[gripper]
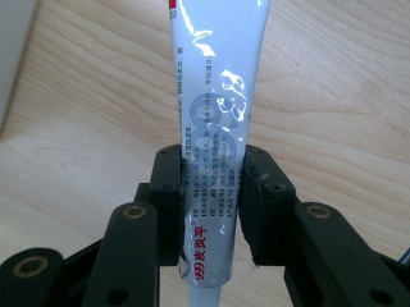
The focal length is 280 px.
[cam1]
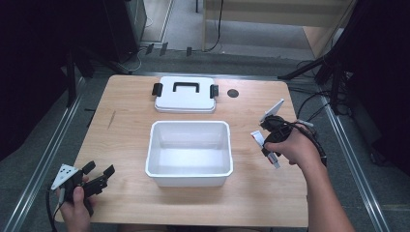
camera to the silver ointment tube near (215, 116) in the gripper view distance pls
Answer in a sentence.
It's about 86 mm away.
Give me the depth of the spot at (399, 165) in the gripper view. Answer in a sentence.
It's 196 mm away.
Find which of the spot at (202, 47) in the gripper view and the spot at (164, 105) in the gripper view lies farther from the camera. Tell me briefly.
The spot at (164, 105) in the gripper view, by depth.
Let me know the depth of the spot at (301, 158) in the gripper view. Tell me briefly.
194 mm, roughly.
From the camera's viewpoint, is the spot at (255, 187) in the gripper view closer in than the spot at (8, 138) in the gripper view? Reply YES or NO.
YES
